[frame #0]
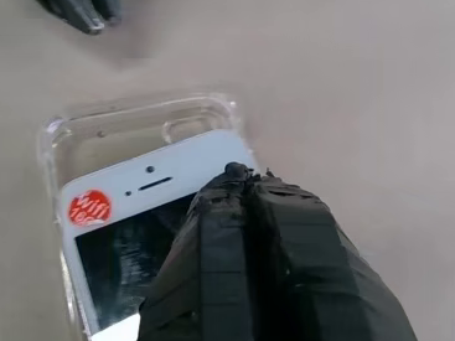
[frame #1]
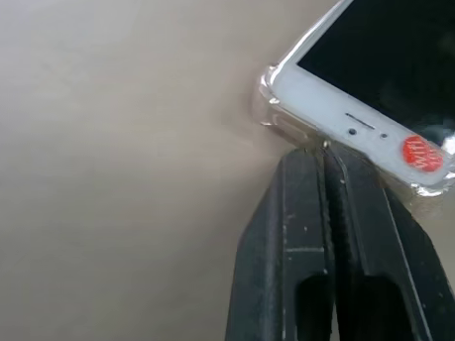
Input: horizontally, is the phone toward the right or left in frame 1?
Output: right
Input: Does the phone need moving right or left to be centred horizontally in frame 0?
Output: right
